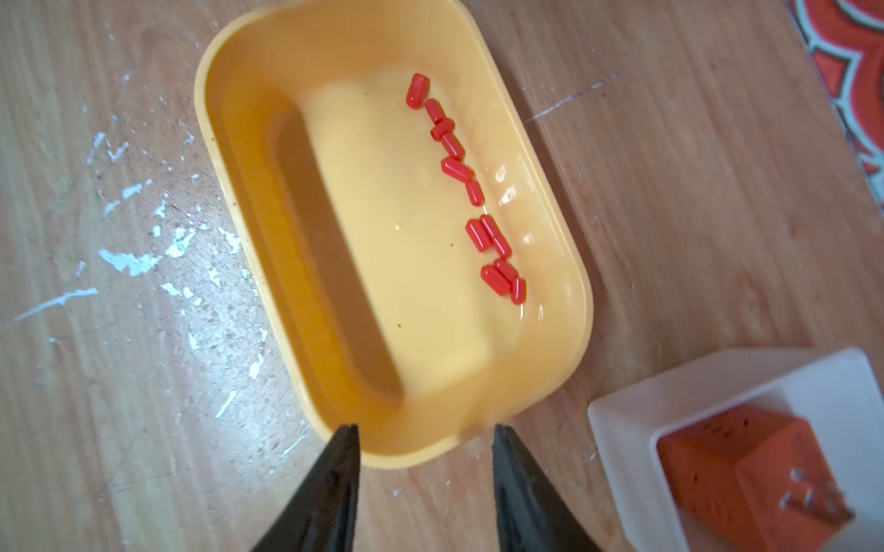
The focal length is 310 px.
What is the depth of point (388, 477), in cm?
21.2
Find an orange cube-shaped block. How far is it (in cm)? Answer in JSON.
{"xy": [747, 470], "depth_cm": 17.0}
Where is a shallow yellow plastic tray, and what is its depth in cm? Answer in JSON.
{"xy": [412, 355], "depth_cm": 22.3}
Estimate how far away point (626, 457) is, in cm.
18.6
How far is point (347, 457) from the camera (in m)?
0.082
